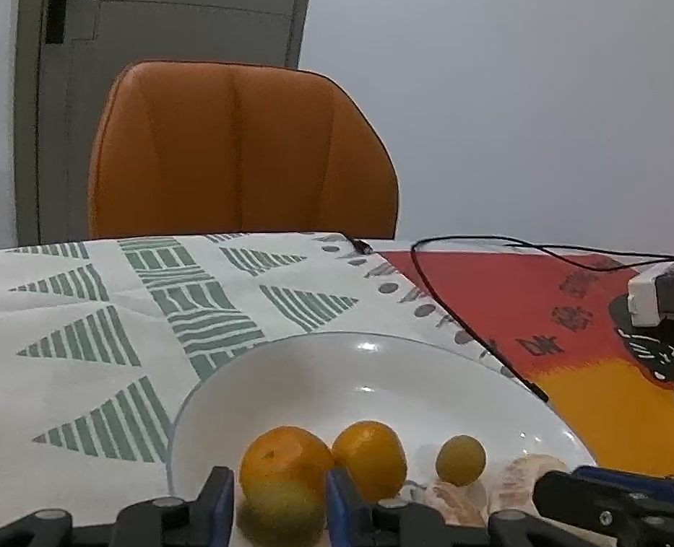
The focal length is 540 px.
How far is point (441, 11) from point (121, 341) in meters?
1.11

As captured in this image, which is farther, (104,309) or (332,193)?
(332,193)

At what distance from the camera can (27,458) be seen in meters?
0.21

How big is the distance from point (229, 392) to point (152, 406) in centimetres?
5.4

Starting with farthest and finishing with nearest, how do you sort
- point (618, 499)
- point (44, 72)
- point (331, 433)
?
1. point (44, 72)
2. point (331, 433)
3. point (618, 499)

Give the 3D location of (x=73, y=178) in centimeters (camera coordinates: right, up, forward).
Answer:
(-79.7, 31.5, 149.9)

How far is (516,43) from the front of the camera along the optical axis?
966 mm

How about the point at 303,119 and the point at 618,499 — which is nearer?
the point at 618,499

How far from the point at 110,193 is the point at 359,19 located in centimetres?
107.9

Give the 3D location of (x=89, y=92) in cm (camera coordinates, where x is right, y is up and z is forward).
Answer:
(-71.3, 56.4, 142.1)

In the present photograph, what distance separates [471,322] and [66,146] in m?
1.42

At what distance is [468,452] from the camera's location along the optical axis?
0.25 meters

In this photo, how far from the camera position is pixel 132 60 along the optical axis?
1.45 m

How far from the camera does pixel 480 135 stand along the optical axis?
1.09 m

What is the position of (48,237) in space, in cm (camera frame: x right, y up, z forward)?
(-90.1, 13.8, 152.1)

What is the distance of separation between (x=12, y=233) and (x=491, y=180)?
1.37 meters

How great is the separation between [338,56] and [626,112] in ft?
3.09

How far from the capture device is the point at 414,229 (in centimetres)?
130.1

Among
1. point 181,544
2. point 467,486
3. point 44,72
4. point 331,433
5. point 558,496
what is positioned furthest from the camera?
point 44,72

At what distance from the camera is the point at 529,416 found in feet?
0.92

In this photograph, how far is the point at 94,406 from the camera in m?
0.26

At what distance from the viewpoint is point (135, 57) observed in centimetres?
144.8

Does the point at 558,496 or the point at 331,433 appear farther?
the point at 331,433
